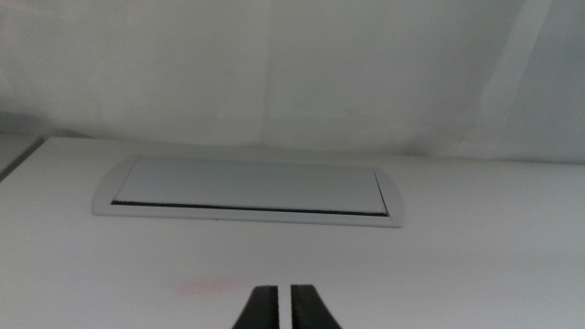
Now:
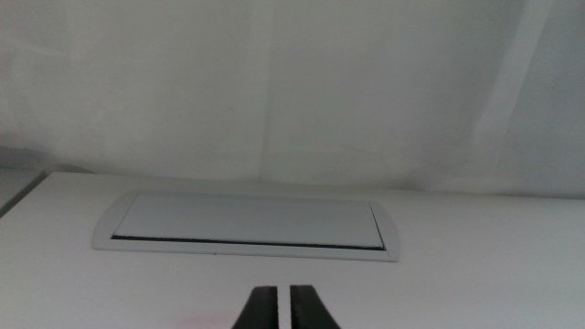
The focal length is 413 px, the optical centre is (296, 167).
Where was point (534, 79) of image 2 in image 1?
[547, 40]
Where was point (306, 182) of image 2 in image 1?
[309, 147]
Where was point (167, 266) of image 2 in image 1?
[169, 232]
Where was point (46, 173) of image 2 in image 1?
[43, 138]
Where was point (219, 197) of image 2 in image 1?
[220, 163]
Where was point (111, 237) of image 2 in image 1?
[112, 202]
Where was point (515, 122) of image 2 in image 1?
[525, 86]
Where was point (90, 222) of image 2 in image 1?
[90, 188]
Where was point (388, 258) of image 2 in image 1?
[391, 224]
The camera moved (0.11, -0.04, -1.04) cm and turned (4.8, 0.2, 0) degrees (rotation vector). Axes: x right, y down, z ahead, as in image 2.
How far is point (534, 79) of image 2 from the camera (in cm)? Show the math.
Same point in image 1: (547, 40)
Lens distortion: small
With the camera's turn undone = (547, 40) rotated by (-4.8, -0.2, 0) degrees = (540, 77)
Parallax in x = 540 − 534 = 6 px, too small to triangulate
Depth ≈ 51.8 cm
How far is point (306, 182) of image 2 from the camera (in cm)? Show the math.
Same point in image 1: (309, 147)
Lens distortion: small
With the camera's turn undone = (309, 147) rotated by (-4.8, -0.2, 0) degrees = (308, 182)
Parallax in x = 308 − 306 = 2 px, too small to triangulate
Depth ≈ 58.0 cm
